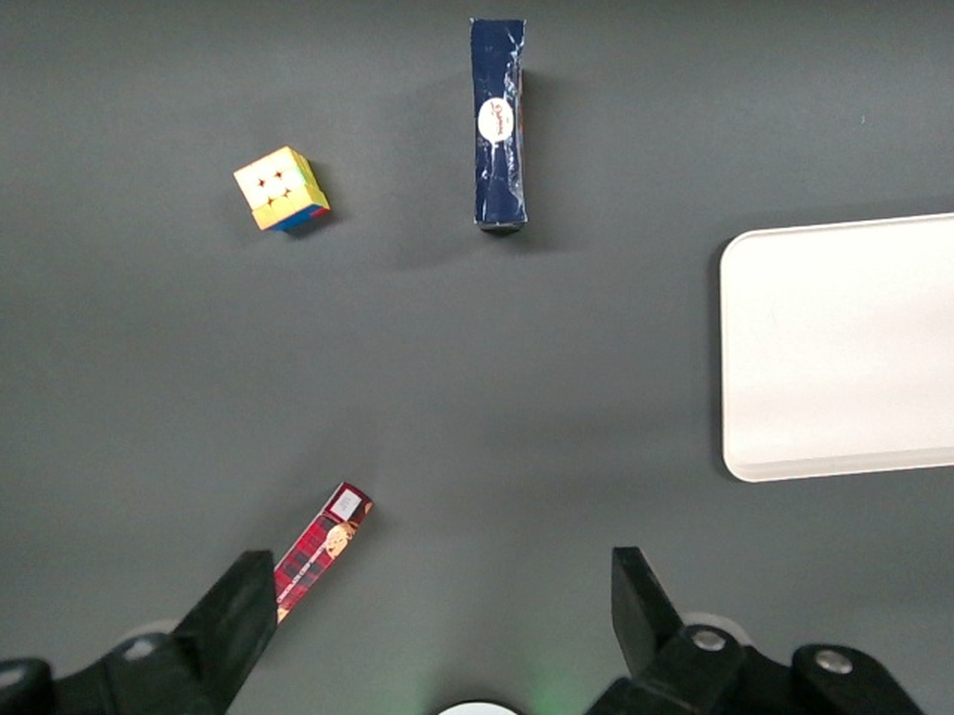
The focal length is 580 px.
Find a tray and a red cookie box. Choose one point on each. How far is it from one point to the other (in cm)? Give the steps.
Tray: pixel (835, 350), depth ≈ 60.1 cm
Red cookie box: pixel (321, 550), depth ≈ 55.7 cm
Offset across the image ≈ 56.0 cm
Depth offset = 60.1 - 55.7 = 4.4 cm
Total distance = sqrt(offset across the image^2 + depth offset^2) = sqrt(56.0^2 + 4.4^2) = 56.2 cm
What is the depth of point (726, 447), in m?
0.620
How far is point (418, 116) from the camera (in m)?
0.564
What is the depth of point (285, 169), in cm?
52.3
